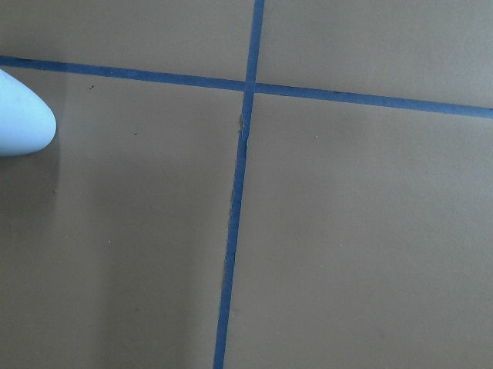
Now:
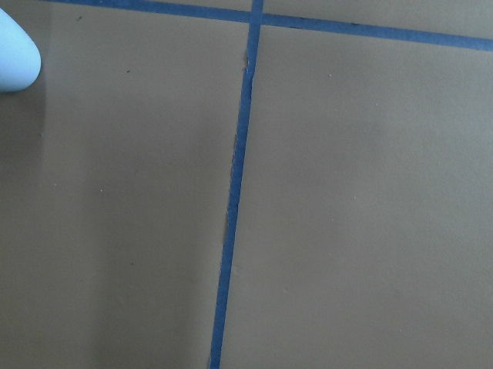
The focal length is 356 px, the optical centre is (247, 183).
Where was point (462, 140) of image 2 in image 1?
[435, 193]
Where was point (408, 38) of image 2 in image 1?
[384, 103]
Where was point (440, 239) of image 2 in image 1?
[418, 282]
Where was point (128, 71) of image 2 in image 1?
[135, 134]
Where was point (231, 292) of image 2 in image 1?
[229, 335]
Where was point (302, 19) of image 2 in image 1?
[290, 88]
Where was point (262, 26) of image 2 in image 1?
[255, 94]
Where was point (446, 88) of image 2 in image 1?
[419, 146]
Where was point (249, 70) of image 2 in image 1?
[244, 132]
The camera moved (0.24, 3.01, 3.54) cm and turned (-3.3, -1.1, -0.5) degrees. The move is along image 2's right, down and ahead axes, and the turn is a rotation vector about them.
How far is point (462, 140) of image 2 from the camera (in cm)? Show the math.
Match in image 1: (435, 193)
Lens distortion: small
Corrected for the turn = (435, 193) rotated by (3.3, 1.1, 0.5) degrees = (444, 174)
Shift in y = 174 - 140 = 34 px
Pixels from centre = 174 - 183 = -9 px
Depth = (focal length · move down - pixels from centre · move ahead) / shift = (356 · 3.01 - (-9) · 3.54) / 34 = (1071.56 - (-31.86)) / 34 = 1103.42 / 34 = 32.5 cm
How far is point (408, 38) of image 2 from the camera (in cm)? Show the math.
Match in image 1: (384, 103)
Lens distortion: small
Corrected for the turn = (384, 103) rotated by (3.3, 1.1, 0.5) degrees = (395, 82)
Shift in y = 82 - 38 = 44 px
Pixels from centre = 82 - 183 = -101 px
Depth = (focal length · move down - pixels from centre · move ahead) / shift = (356 · 3.01 - (-101) · 3.54) / 44 = (1071.56 - (-357.54)) / 44 = 1429.1 / 44 = 32.5 cm
